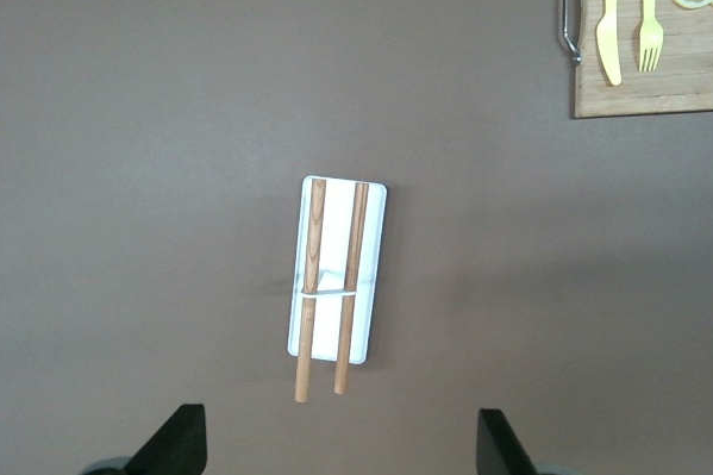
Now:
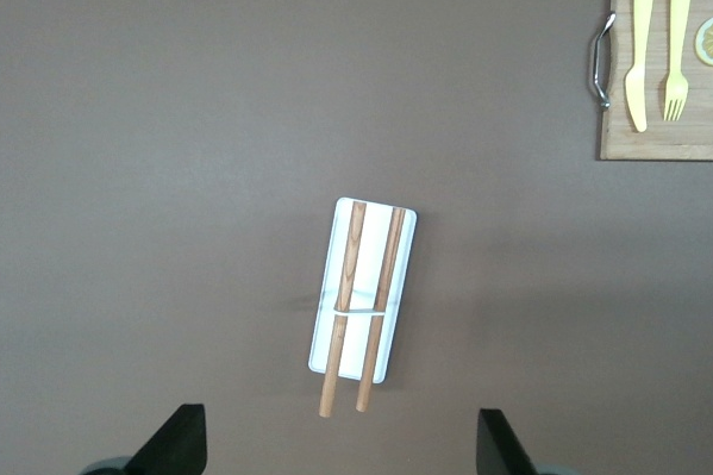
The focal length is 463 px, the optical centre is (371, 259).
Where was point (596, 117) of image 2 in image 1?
[569, 72]
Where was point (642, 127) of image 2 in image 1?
[616, 81]
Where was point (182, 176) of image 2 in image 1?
[142, 165]
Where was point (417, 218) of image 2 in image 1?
[387, 192]
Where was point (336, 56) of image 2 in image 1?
[290, 27]
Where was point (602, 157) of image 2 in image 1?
[577, 115]
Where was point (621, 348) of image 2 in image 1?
[607, 312]
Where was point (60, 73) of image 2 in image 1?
[3, 63]
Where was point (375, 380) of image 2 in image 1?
[354, 361]
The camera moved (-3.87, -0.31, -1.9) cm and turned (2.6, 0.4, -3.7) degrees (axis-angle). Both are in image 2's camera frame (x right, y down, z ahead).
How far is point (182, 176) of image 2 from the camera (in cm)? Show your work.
Same point in image 1: (142, 165)
Lens distortion: small
With the camera's turn undone = (142, 165) rotated by (-2.6, -0.4, 3.7) degrees = (146, 172)
Shift in x = 146 - 182 = -36 px
Pixels from centre = 146 - 371 = -225 px
Depth = (focal length × move right - pixels from centre × move ahead) / shift = (463 × (-3.87) - (-225) × (-1.9)) / (-36) = (-1791.81 - 427.5) / (-36) = -2219.31 / (-36) = 61.6 cm
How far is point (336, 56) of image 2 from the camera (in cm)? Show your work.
Same point in image 1: (290, 27)
Lens distortion: small
With the camera's turn undone = (290, 27) rotated by (-2.6, -0.4, 3.7) degrees = (303, 48)
Shift in x = 303 - 336 = -33 px
Pixels from centre = 303 - 371 = -68 px
Depth = (focal length × move right - pixels from centre × move ahead) / shift = (463 × (-3.87) - (-68) × (-1.9)) / (-33) = (-1791.81 - 129.2) / (-33) = -1921.01 / (-33) = 58.2 cm
